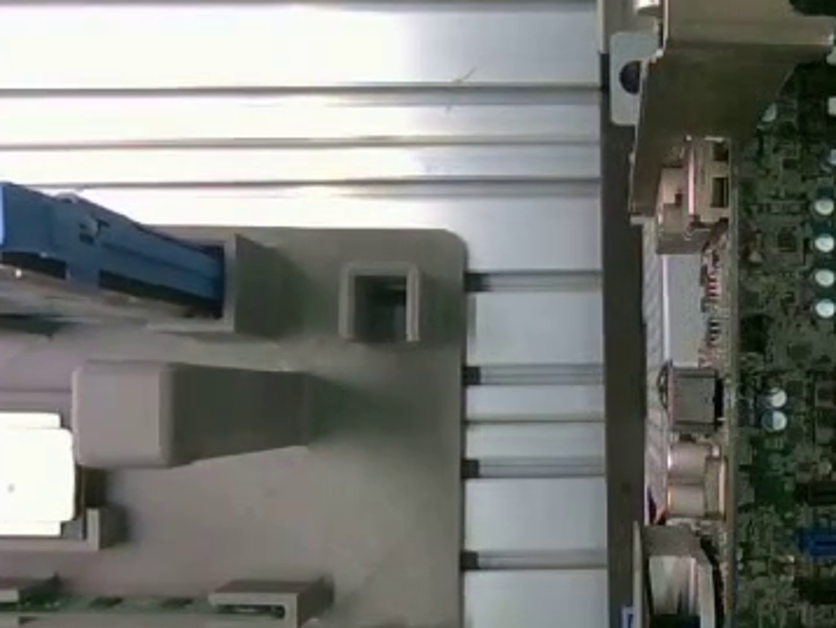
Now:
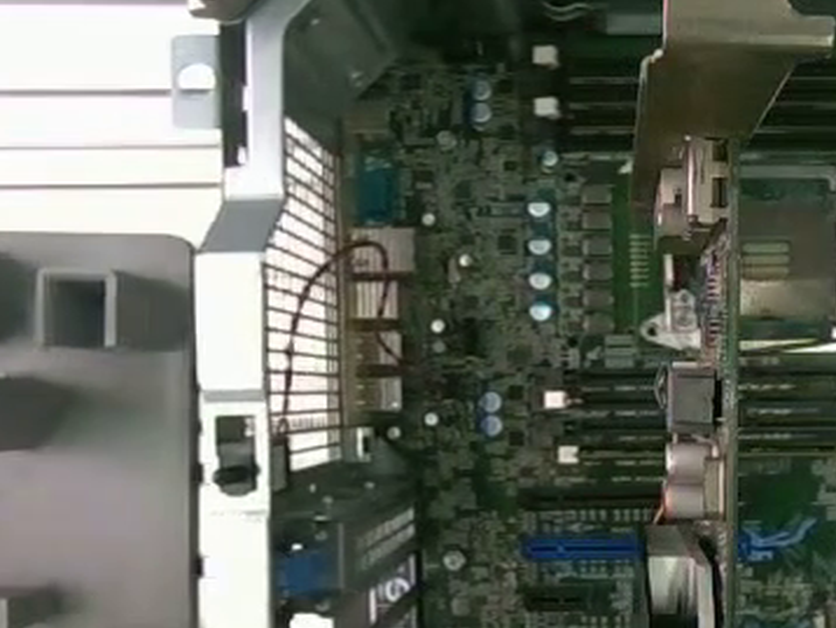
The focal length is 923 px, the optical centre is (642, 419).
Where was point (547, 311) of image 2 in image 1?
[832, 308]
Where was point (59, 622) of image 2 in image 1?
[335, 616]
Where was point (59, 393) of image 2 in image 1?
[335, 389]
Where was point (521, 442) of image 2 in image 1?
[799, 437]
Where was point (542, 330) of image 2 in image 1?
[822, 327]
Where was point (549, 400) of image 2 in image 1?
out of view
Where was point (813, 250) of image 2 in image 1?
out of view
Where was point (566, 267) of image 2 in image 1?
out of view
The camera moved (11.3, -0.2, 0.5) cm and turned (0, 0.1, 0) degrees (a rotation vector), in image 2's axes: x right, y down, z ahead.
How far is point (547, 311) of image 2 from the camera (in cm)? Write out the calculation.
Same point in image 1: (832, 308)
Lens distortion: small
Without the rotation = (832, 308) rotated by (0, -0.1, 0) degrees = (830, 308)
Parallax in x = 830 - 547 = 283 px
Pixels from centre = 830 - 642 = 188 px
Depth = (focal length * move right - pixels from centre * move ahead) / parallax = (923 * 11.3 - 188 * 0.5) / 283 = (10429.9 - 94) / 283 = 10335.9 / 283 = 36.5 cm
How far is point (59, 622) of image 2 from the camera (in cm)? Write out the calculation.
Same point in image 1: (335, 616)
Lens distortion: small
Without the rotation = (335, 616) rotated by (0, -0.1, 0) degrees = (333, 616)
Parallax in x = 333 - 59 = 274 px
Pixels from centre = 333 - 642 = -309 px
Depth = (focal length * move right - pixels from centre * move ahead) / parallax = (923 * 11.3 - (-309) * 0.5) / 274 = (10429.9 - (-154.5)) / 274 = 10584.4 / 274 = 38.6 cm
